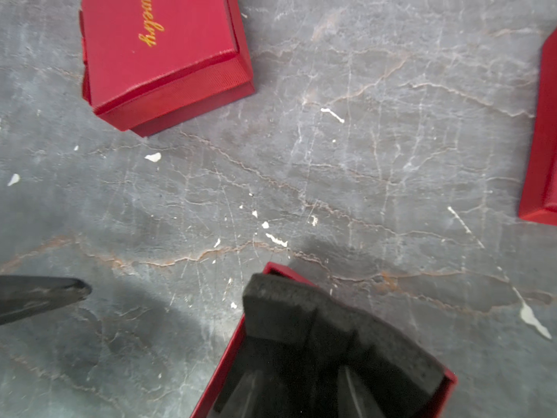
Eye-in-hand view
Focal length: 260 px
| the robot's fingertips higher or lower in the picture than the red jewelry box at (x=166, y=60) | lower |
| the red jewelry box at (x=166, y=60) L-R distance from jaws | 7 cm left |
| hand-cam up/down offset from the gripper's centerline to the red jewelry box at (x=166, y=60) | 10 cm up |
